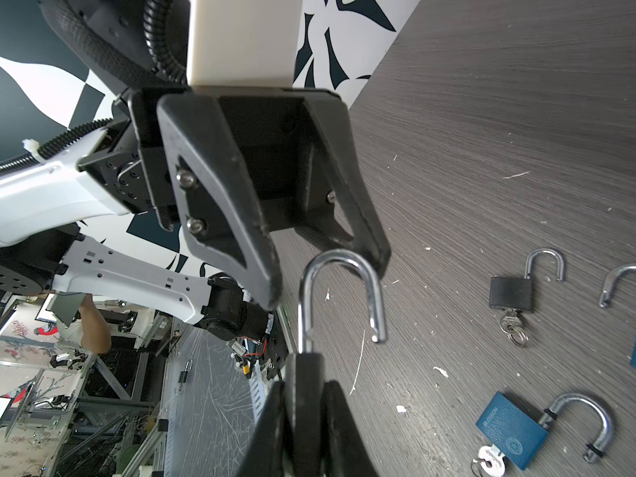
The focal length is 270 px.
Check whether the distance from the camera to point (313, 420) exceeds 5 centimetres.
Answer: yep
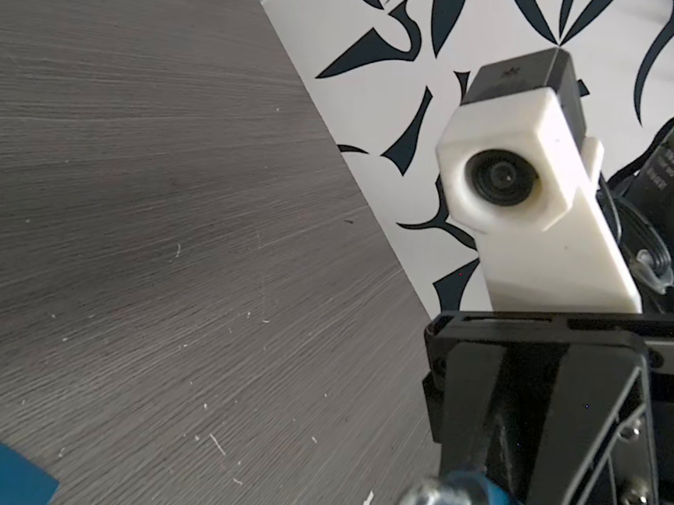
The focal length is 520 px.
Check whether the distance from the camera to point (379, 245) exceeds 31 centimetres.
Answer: yep
